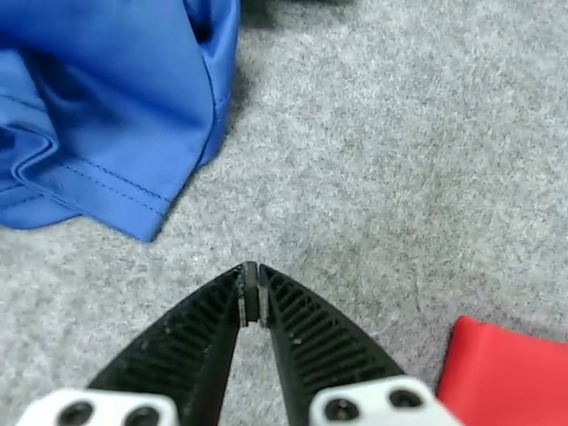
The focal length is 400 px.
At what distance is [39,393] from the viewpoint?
0.15 meters

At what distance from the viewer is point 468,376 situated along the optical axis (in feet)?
0.56

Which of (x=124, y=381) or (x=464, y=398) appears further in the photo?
(x=464, y=398)

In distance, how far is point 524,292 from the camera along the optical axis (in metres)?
0.18

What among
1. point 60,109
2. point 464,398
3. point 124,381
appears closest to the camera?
point 124,381

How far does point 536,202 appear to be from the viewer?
0.19 m

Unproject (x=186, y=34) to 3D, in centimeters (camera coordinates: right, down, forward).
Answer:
(-2.8, -5.7, 13.2)

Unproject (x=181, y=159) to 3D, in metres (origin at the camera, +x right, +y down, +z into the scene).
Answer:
(-0.037, -0.020, 0.160)

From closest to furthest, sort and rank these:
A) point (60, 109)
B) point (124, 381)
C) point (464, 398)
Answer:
point (124, 381)
point (60, 109)
point (464, 398)

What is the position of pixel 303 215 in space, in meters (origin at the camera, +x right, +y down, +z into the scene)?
(0.013, 0.003, 0.172)

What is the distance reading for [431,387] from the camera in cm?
17.3

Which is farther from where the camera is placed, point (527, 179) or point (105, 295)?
point (527, 179)

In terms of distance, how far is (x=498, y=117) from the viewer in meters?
0.19

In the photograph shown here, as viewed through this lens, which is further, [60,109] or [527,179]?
[527,179]

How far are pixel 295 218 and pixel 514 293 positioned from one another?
4.14 inches

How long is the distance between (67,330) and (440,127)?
0.18 meters

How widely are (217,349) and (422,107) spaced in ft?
0.47

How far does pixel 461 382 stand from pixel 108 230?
159 millimetres

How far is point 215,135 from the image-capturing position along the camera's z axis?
16.1 centimetres

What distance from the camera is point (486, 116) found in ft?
0.61

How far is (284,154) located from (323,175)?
1.9cm

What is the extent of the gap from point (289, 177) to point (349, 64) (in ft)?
0.19

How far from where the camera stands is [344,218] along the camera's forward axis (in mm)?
174
